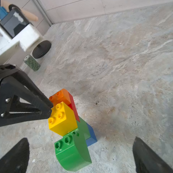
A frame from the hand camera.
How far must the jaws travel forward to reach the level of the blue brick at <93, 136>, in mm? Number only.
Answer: 117
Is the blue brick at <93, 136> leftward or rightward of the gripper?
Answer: right
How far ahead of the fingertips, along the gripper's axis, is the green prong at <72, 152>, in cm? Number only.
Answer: 4
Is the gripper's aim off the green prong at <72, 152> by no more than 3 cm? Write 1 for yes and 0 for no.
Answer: 0
